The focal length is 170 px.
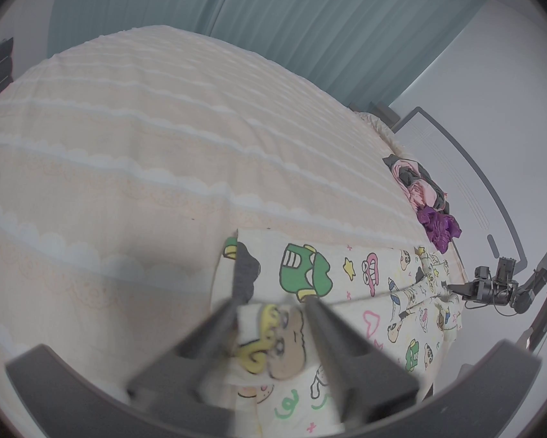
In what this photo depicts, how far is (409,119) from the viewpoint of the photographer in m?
1.097

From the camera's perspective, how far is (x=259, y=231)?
0.418ft

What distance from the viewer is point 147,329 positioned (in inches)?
2.74

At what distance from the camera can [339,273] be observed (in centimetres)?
14.8

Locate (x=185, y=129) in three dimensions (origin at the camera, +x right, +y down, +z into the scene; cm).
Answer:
(-9.8, -9.9, 15.8)

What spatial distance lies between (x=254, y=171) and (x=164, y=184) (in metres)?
0.092

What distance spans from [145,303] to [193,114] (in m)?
0.211

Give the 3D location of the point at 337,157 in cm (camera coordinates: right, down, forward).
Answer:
(13.5, -13.0, 32.8)

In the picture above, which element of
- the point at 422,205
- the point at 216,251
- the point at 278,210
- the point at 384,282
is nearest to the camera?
the point at 216,251

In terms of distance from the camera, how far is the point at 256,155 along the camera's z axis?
0.193 metres

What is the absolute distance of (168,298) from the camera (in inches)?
3.33

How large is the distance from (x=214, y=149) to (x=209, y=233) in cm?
9.7

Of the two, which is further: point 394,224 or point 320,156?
point 394,224

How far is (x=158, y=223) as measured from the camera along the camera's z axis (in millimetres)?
102

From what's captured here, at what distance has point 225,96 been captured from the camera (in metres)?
0.240

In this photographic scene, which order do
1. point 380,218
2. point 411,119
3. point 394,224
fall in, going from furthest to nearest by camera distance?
point 411,119 → point 394,224 → point 380,218

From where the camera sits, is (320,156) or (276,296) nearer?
(276,296)

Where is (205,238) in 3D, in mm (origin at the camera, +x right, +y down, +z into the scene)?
(-49, 14, 115)

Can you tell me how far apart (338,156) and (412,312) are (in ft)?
1.040

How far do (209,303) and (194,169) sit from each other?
0.113m

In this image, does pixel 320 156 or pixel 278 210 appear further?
pixel 320 156

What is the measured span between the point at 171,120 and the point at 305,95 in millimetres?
577

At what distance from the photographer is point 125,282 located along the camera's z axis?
2.97 inches
